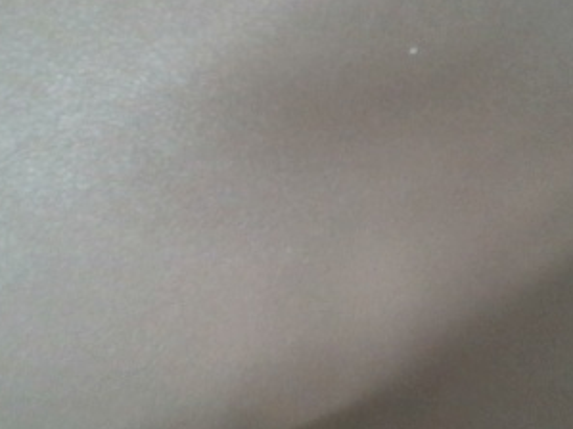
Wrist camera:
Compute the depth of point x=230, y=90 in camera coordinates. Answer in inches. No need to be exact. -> 6 inches or so.
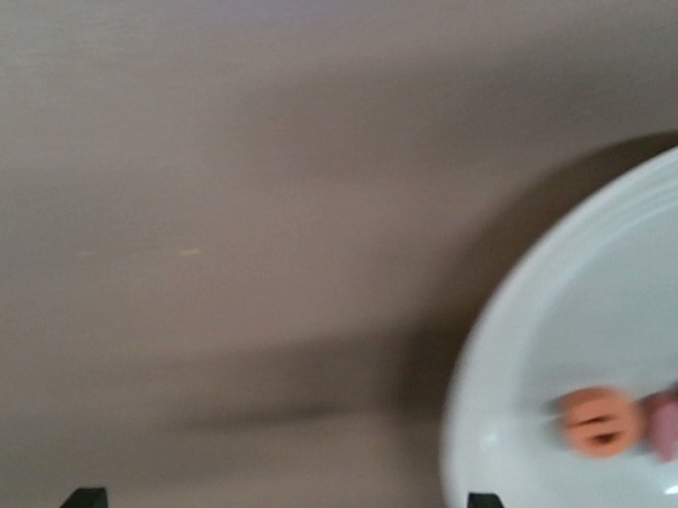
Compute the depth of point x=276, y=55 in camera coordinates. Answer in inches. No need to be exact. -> 7 inches or so.
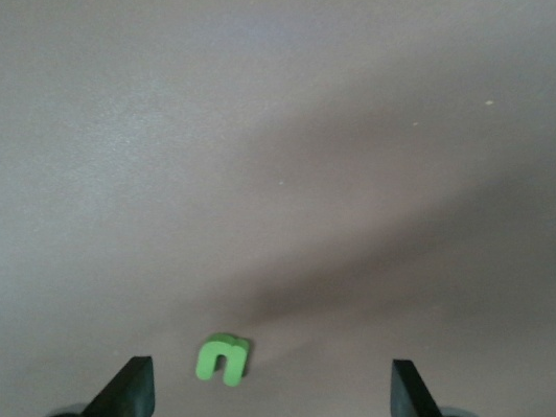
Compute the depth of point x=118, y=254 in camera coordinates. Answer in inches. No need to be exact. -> 8 inches or so.
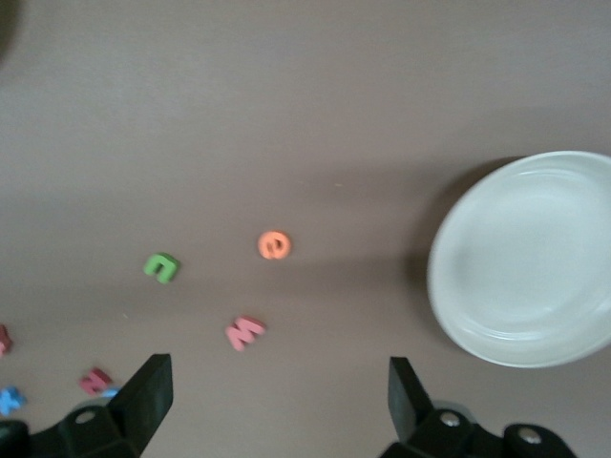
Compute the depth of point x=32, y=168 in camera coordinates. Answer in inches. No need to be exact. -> 13 inches or so.
